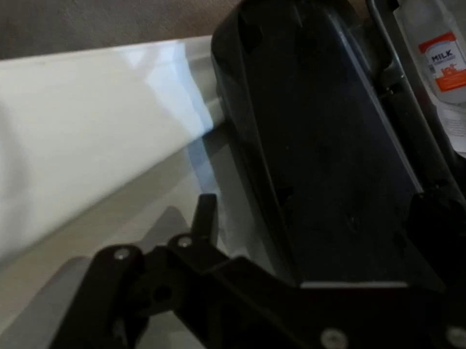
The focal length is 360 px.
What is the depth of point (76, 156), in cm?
12.7
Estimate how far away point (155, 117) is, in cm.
16.9
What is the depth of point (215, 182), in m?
0.195
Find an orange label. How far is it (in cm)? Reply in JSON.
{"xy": [450, 69], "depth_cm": 64.4}
